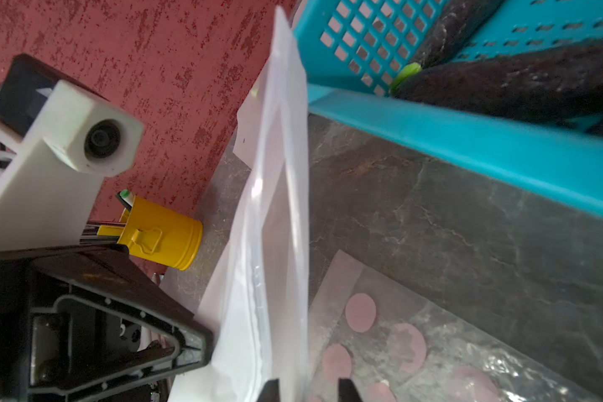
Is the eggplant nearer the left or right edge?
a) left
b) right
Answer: b) right
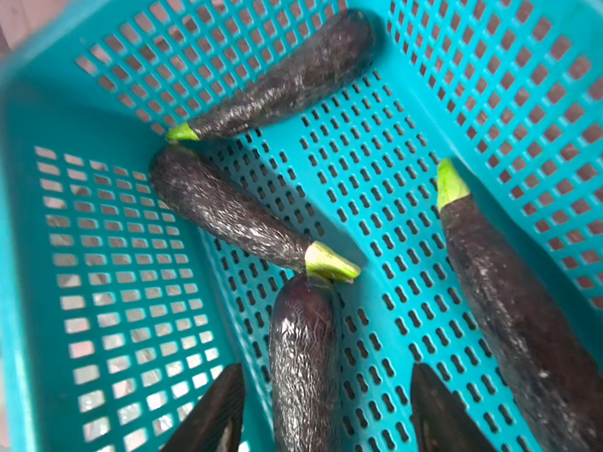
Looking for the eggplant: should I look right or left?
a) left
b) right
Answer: b) right
